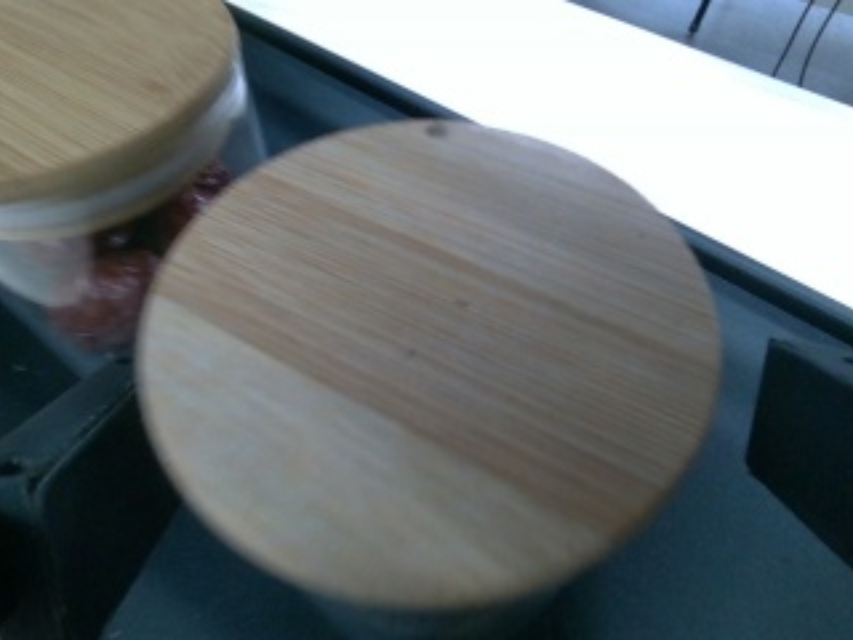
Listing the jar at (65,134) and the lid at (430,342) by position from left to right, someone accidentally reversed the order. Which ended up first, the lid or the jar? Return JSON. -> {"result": "the lid"}
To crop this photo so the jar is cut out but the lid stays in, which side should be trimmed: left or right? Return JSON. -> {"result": "left"}
